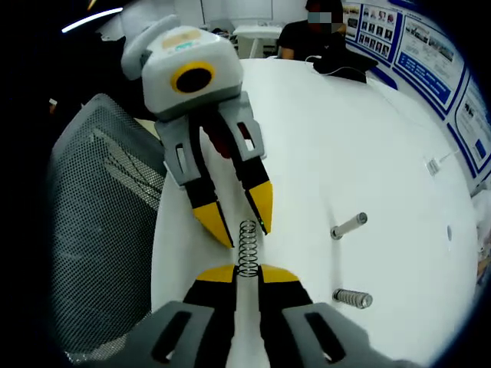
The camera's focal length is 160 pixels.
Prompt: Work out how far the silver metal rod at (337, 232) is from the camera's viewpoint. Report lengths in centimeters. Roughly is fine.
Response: 16 cm or so.

